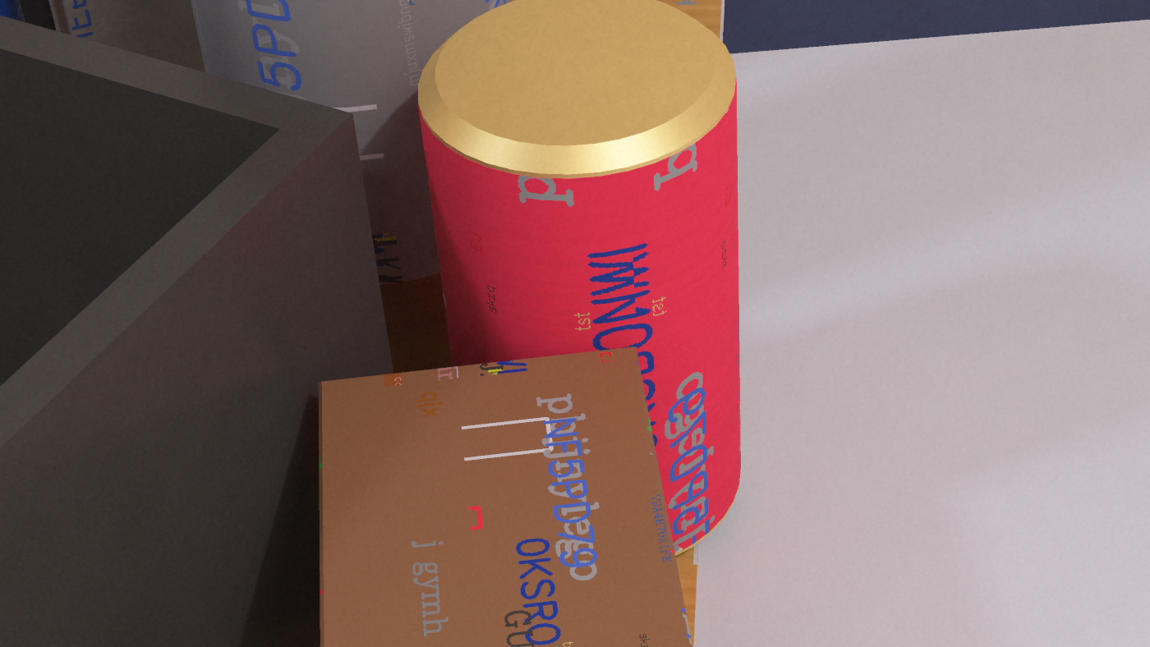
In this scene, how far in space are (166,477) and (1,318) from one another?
0.137 meters

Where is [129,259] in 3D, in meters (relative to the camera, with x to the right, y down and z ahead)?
(-0.102, -0.015, 0.470)

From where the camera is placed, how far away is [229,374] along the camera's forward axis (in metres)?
0.405

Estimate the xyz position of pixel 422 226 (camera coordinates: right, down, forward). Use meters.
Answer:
(-0.037, -0.023, 0.495)

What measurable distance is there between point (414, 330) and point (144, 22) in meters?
0.113

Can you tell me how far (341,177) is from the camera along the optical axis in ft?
1.382

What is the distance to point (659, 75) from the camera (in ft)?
1.373

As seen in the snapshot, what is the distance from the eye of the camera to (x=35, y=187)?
1.544 feet

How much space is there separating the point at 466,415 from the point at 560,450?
22mm

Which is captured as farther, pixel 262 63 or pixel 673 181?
pixel 262 63

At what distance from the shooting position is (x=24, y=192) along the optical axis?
0.474 m

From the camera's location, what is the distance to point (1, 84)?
453mm

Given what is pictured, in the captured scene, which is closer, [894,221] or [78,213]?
[78,213]

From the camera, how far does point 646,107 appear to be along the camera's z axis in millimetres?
410

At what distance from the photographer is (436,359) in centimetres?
52.2

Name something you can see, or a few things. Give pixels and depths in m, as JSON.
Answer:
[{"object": "can", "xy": [598, 214], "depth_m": 0.408}]

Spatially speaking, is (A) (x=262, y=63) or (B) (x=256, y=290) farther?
(A) (x=262, y=63)

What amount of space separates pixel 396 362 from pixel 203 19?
101 millimetres
